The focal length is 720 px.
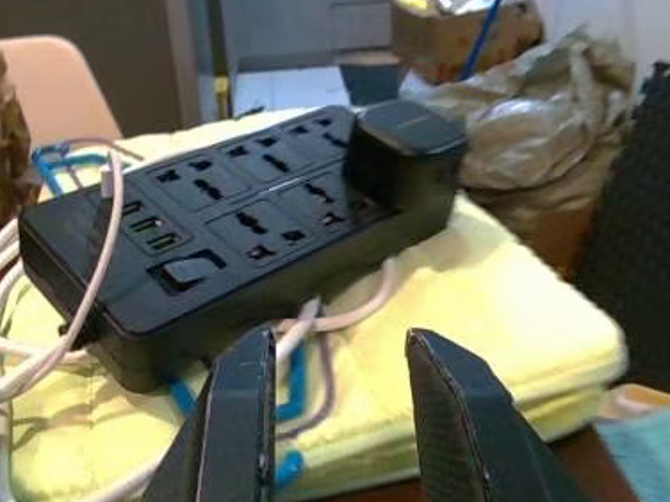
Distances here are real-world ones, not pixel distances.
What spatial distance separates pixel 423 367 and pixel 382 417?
0.512 feet

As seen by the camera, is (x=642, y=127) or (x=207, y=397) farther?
(x=642, y=127)

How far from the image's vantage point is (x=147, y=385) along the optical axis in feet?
0.854

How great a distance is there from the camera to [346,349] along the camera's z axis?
0.291 metres

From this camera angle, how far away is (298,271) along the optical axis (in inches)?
11.44

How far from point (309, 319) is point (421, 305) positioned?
50 mm

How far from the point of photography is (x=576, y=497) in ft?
0.250

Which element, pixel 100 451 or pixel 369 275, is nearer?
pixel 100 451

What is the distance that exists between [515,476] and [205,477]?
32 mm

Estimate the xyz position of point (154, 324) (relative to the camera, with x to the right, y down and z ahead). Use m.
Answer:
(-0.063, 0.026, 0.247)

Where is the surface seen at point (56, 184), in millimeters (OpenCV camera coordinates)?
(-175, -42, 442)

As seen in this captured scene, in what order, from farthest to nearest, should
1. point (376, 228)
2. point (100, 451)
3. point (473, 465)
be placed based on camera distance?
1. point (376, 228)
2. point (100, 451)
3. point (473, 465)

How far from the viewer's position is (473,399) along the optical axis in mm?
88

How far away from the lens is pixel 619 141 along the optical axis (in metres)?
1.418

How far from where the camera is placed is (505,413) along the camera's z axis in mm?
87

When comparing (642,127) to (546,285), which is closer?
(546,285)

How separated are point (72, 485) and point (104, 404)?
3.8 centimetres

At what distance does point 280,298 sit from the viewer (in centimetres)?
29.1

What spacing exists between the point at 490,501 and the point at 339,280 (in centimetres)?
24.5

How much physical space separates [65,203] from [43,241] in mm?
24

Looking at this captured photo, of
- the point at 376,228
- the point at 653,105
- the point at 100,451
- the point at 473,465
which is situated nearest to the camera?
the point at 473,465

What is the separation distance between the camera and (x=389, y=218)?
320 millimetres

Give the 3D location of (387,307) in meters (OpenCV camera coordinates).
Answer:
(0.022, 0.024, 0.312)
